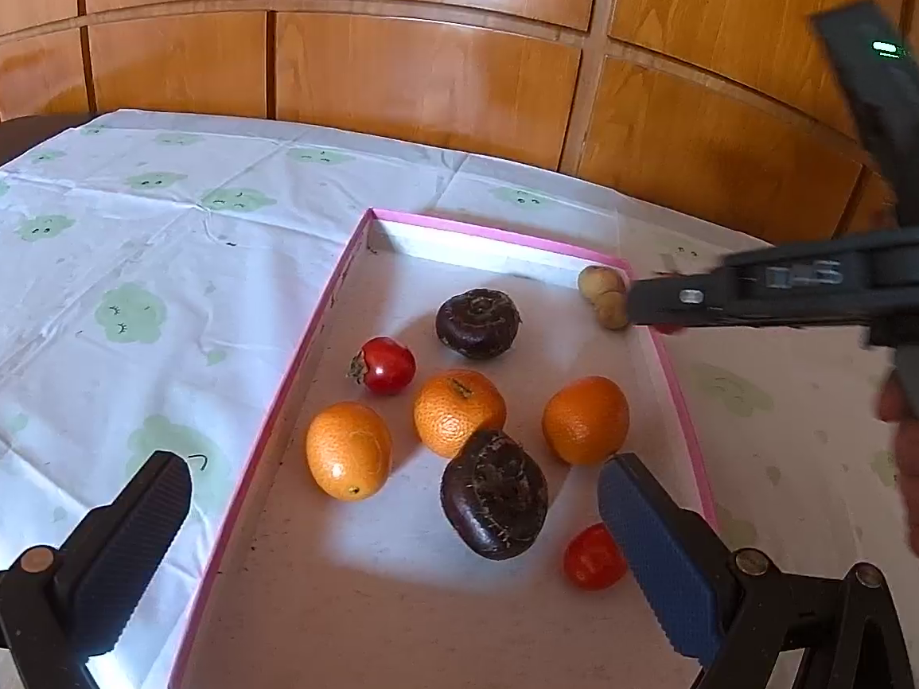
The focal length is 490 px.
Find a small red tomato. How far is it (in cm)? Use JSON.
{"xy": [386, 364], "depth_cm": 22.2}
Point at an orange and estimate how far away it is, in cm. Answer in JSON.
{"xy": [457, 403], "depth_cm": 19.1}
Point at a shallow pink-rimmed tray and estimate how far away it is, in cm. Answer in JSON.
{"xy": [341, 626], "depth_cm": 14.5}
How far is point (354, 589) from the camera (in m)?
0.157
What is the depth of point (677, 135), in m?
0.451
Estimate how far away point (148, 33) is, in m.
0.565
